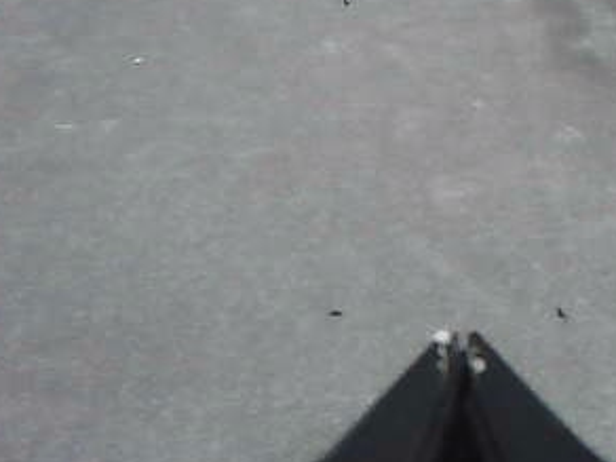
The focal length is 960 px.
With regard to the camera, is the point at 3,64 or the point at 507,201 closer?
the point at 507,201

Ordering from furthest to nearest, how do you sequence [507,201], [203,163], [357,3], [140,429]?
[357,3], [203,163], [507,201], [140,429]

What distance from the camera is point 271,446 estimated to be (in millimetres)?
273

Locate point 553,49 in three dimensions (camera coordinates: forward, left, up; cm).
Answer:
(44.8, -11.8, 8.8)

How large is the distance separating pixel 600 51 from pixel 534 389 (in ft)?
0.735

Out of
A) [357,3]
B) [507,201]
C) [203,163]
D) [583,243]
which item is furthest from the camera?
[357,3]

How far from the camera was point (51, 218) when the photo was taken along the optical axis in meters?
0.363

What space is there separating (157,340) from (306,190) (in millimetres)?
88

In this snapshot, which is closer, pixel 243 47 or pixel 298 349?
pixel 298 349

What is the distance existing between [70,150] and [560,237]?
19.6 centimetres

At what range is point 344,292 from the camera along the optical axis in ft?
1.051

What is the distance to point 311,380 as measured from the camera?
29.1cm

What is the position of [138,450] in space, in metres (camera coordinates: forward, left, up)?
(0.276, 0.045, -0.059)

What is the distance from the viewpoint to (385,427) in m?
0.103

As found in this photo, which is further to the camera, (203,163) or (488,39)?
(488,39)

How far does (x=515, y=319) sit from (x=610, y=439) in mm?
53

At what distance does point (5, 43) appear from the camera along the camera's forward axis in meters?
0.478

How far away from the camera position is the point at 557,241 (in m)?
0.332

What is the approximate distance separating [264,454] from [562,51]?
26.5cm

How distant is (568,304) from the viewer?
12.05 inches

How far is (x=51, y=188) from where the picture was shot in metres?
0.378

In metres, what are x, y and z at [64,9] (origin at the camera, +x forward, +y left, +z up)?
(0.507, 0.122, 0.113)

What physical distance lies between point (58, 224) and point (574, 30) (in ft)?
0.857
